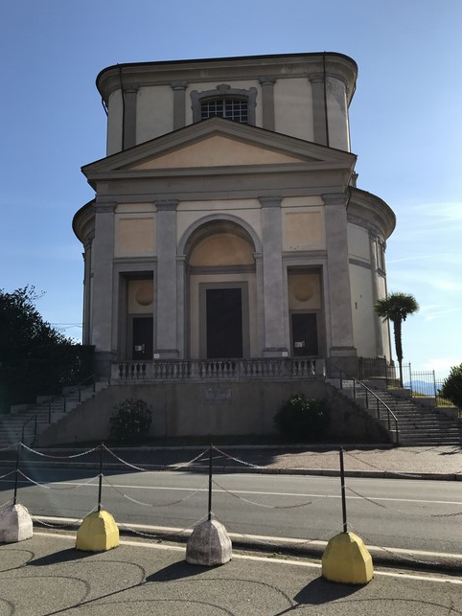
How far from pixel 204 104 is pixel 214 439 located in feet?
66.1

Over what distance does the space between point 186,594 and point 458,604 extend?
8.11 feet

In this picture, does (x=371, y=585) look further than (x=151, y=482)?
No

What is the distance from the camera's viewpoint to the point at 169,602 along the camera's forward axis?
5.33 metres

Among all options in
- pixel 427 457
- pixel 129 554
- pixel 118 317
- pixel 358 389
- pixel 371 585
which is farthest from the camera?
pixel 118 317

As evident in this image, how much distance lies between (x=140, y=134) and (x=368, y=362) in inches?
690

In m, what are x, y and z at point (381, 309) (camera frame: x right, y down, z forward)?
(7.42, 0.09, 28.68)

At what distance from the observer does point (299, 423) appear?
20118mm

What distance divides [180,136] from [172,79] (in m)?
7.12

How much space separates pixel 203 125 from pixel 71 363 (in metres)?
12.5

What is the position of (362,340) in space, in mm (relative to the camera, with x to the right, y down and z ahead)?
(6798, 1680, 29913)

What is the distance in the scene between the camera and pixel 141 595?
18.2 feet

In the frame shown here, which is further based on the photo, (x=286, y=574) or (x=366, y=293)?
(x=366, y=293)

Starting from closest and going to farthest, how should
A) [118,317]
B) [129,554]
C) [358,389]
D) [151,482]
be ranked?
[129,554] < [151,482] < [358,389] < [118,317]

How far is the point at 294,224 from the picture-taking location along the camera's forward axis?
1050 inches

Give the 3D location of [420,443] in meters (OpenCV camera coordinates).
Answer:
(6.28, 4.48, 19.24)

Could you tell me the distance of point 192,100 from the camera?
32391 millimetres

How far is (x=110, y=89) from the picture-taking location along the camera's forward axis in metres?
33.7

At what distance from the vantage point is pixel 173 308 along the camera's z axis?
85.9ft

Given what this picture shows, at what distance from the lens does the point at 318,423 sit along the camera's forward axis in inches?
801

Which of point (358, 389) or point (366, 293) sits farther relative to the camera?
point (366, 293)

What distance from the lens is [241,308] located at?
2839 cm

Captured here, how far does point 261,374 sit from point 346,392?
328 centimetres
